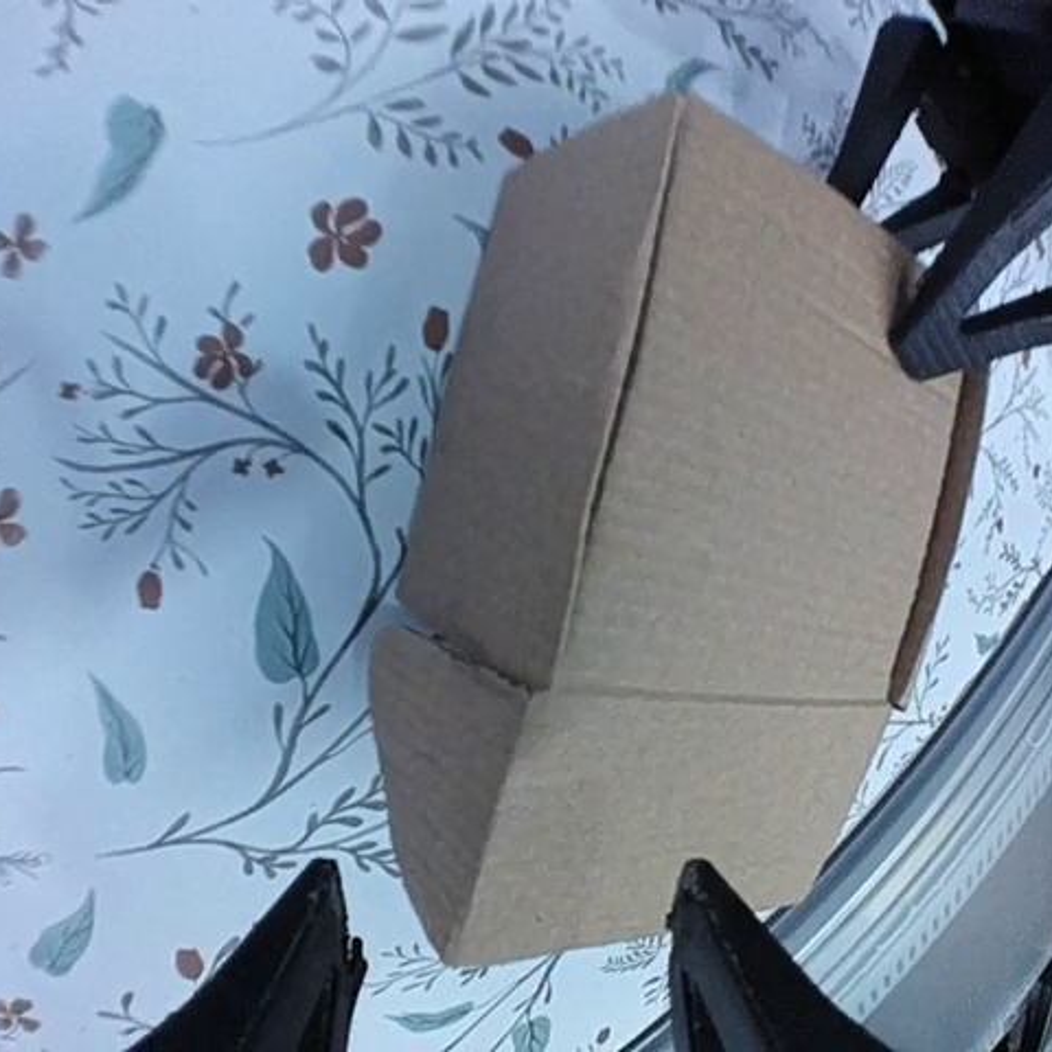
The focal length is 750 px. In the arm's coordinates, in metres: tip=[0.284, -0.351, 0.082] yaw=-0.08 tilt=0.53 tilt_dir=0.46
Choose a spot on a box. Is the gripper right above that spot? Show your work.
Box: pixel (693, 498)
Spot straight below the gripper: (350, 690)
Offset right in the image ≈ 0.044 m
Offset up in the image ≈ 0.051 m
Image right, in the arm's axes = (cos(yaw), sin(yaw)) = (cos(-0.08), sin(-0.08)) = (0.997, -0.080)
Image up, in the arm's axes = (-sin(yaw), cos(yaw)) = (0.080, 0.997)
Move = offset right × image right + offset up × image up = 0.044 × (0.997, -0.080) + 0.051 × (0.080, 0.997) = (0.048, 0.047) m
Goal = tip + move = (0.284, -0.351) + (0.048, 0.047) = (0.332, -0.304) m
Length of the move = √(0.048² + 0.047²) = 0.067 m
Lined up (within 0.02 m)? 0.067 ≥ 0.02, so no
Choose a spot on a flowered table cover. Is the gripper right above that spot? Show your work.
Flowered table cover: pixel (147, 253)
Spot straight below the gripper: (350, 690)
Offset right in the image ≈ -0.040 m
Offset up in the image ≈ 0.096 m
Image right, in the arm's axes = (cos(yaw), sin(yaw)) = (cos(-0.08), sin(-0.08)) = (0.997, -0.080)
Image up, in the arm's axes = (-sin(yaw), cos(yaw)) = (0.080, 0.997)
Move = offset right × image right + offset up × image up = -0.040 × (0.997, -0.080) + 0.096 × (0.080, 0.997) = (-0.032, 0.099) m
Goal = tip + move = (0.284, -0.351) + (-0.032, 0.099) = (0.252, -0.252) m
Length of the move = √((-0.032)² + 0.099²) = 0.104 m
Lined up (within 0.02 m)? 0.104 ≥ 0.02, so no
